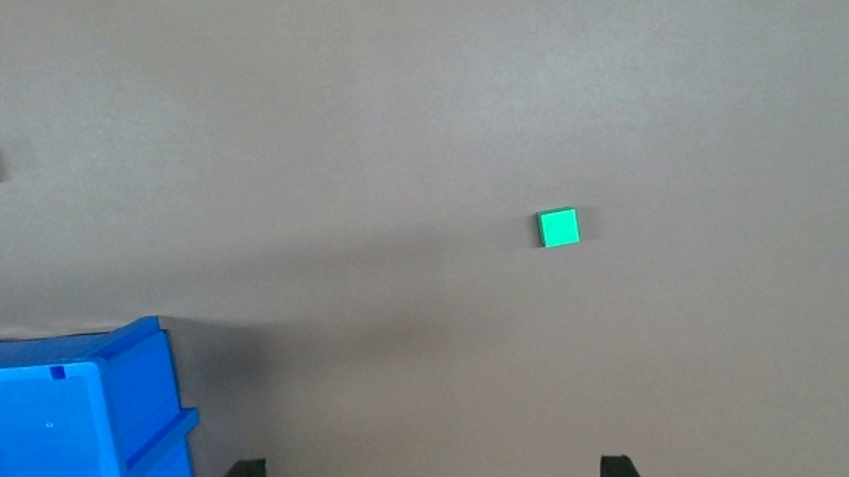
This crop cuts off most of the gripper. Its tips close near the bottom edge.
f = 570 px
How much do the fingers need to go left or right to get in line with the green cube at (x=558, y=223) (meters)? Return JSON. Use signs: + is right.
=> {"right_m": 0.104}
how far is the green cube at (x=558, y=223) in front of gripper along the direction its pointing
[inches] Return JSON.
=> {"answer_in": 17.0}
